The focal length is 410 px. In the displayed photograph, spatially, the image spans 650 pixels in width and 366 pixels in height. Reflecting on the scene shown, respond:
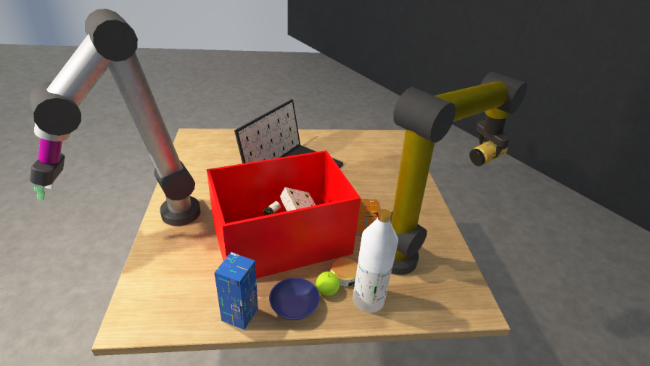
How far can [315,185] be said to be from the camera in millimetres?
1389

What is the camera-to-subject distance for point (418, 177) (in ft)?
3.34

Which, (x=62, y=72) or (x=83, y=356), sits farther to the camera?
(x=83, y=356)

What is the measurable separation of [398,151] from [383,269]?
868 mm

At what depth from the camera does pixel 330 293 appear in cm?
110.5

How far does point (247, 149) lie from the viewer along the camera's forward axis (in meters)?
1.49

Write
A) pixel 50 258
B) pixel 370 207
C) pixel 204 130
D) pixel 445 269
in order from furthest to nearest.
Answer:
pixel 50 258 > pixel 204 130 > pixel 370 207 > pixel 445 269

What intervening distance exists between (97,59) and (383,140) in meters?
1.19

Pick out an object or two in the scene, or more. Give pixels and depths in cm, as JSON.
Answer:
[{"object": "bowl", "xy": [294, 298], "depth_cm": 111.4}, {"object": "bottle", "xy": [375, 263], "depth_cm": 98.8}, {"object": "box", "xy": [236, 290], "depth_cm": 94.7}, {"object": "jar", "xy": [484, 153], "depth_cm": 135.3}]

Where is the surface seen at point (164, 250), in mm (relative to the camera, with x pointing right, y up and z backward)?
(-483, -202, -1235)

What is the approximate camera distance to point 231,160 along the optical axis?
1645 mm

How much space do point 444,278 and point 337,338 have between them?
380 mm

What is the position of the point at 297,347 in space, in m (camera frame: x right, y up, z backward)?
(-0.134, -0.790, -1.974)

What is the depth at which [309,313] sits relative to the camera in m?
1.06

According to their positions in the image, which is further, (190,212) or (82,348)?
(82,348)

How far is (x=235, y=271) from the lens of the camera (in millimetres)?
946

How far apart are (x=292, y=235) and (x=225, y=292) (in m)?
0.24

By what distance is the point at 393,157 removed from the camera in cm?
173.0
